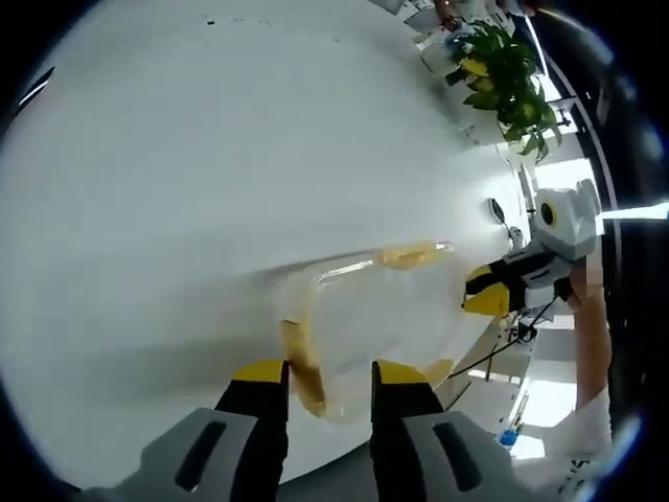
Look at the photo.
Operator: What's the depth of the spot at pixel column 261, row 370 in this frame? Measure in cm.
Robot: 9
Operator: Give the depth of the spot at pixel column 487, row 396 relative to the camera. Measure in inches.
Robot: 69
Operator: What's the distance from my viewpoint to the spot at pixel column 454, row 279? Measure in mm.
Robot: 317
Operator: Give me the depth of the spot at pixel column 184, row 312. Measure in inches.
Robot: 5
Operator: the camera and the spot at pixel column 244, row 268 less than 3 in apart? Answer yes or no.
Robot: no
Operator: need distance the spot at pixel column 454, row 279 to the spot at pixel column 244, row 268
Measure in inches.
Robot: 12
